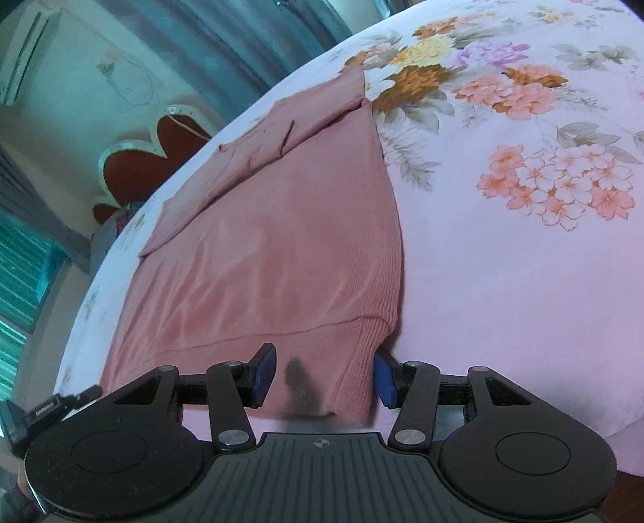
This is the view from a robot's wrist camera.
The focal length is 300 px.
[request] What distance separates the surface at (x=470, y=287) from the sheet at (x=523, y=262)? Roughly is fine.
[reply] 0.03 metres
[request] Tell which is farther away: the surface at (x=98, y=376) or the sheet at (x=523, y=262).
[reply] The surface at (x=98, y=376)
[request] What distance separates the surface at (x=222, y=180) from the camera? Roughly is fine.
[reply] 0.42 metres
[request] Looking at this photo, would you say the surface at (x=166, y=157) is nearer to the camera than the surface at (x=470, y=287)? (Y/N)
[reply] N
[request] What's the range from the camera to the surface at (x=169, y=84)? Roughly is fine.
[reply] 1.23 metres
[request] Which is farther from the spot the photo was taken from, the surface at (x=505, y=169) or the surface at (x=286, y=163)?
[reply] The surface at (x=286, y=163)
